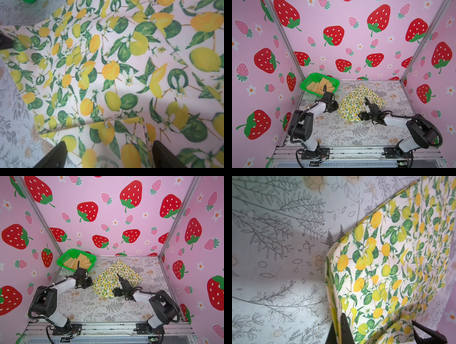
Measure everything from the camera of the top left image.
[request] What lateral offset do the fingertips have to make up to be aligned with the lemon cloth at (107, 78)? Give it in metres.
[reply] 0.004 m to the left to line up with the lemon cloth at (107, 78).
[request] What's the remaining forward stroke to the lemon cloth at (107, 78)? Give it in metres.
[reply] 0.064 m in the pointing direction.
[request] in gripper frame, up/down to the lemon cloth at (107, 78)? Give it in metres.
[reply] Looks like 0.039 m up.
